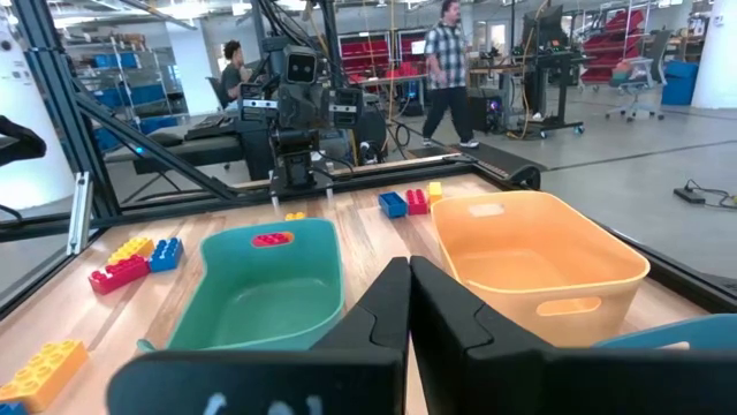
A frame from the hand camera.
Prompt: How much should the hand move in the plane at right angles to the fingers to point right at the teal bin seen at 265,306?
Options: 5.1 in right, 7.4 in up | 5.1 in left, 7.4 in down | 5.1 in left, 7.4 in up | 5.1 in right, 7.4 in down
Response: 5.1 in left, 7.4 in down

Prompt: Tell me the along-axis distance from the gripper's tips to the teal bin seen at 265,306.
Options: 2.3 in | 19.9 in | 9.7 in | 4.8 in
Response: 9.7 in

